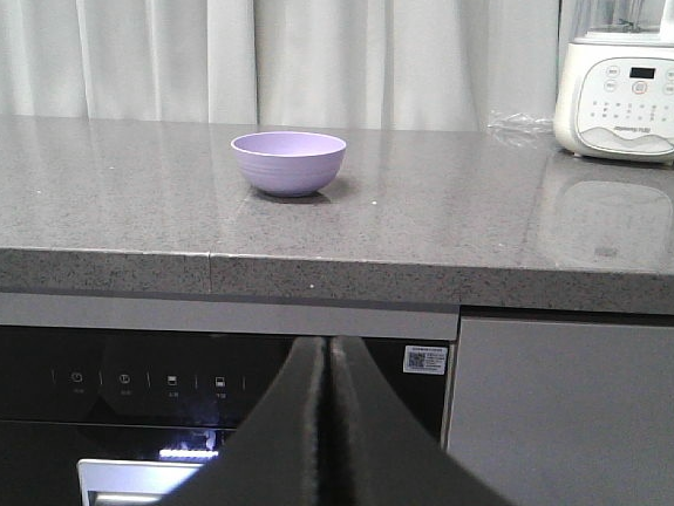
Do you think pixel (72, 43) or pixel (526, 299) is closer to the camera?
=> pixel (526, 299)
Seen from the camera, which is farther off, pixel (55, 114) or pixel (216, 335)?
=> pixel (55, 114)
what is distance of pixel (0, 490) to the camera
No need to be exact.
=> ~64 cm
